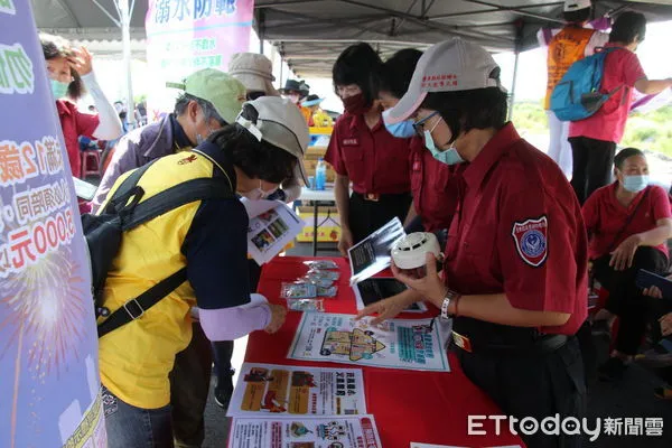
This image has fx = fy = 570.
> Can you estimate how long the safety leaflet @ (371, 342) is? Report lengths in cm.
36
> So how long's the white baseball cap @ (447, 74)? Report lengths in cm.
26
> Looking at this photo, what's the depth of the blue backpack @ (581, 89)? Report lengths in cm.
272
